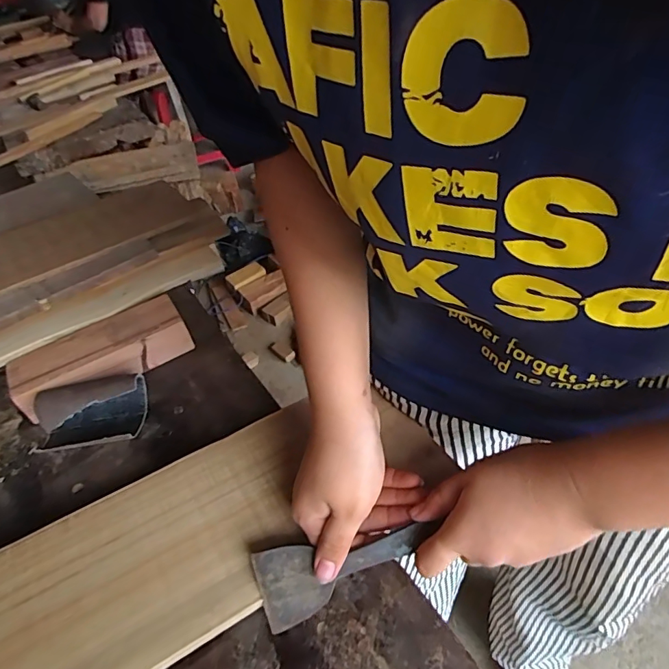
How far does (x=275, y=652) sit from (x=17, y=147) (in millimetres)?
1557

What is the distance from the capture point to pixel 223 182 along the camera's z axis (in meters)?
2.30

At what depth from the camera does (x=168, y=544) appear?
373 mm

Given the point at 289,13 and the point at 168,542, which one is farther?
the point at 168,542

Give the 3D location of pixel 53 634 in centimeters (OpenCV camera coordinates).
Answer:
(-19.2, 20.6, 33.1)

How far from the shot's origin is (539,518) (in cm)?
29.1

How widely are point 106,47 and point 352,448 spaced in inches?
98.23

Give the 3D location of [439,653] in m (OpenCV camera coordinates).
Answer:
(0.070, 0.213, 0.322)

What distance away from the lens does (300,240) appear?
0.34 m

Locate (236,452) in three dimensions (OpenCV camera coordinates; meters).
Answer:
(-0.087, 0.105, 0.430)

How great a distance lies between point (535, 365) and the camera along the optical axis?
0.28 meters

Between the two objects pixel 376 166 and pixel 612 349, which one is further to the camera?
pixel 612 349

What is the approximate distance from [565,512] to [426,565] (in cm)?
9.8

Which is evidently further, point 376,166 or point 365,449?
point 365,449

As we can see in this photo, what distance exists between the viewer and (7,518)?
42.9cm

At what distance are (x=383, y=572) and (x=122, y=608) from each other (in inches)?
7.41

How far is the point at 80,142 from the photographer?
1450 mm

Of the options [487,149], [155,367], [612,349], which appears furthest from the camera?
[155,367]

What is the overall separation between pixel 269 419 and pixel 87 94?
1762mm

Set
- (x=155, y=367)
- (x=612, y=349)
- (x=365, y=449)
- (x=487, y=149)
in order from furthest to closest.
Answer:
(x=155, y=367)
(x=365, y=449)
(x=612, y=349)
(x=487, y=149)

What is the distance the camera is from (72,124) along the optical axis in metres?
1.47

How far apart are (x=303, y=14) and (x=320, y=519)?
0.29 meters

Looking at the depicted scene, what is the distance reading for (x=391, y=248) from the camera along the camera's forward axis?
21.5 cm
